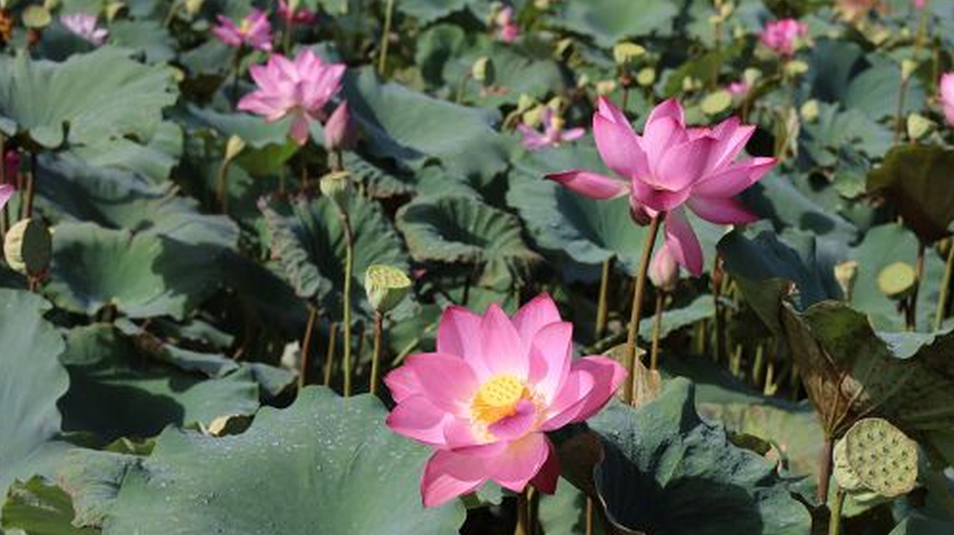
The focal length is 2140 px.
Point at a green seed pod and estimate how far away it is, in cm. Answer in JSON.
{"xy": [876, 459], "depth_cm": 209.7}
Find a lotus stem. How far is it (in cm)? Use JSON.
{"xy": [638, 309], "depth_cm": 229.9}
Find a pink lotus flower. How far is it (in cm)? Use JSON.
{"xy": [496, 397], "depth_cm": 208.6}
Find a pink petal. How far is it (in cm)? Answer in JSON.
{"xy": [584, 392], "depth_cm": 200.1}
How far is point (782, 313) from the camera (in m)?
2.339
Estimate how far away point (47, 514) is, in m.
2.417
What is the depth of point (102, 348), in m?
2.970
